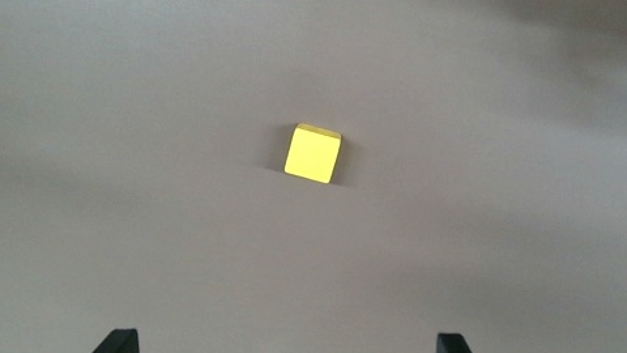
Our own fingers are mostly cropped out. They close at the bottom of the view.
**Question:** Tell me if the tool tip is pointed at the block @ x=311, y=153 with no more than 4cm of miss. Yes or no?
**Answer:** Yes

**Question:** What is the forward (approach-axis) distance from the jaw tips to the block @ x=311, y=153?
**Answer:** 37.6cm

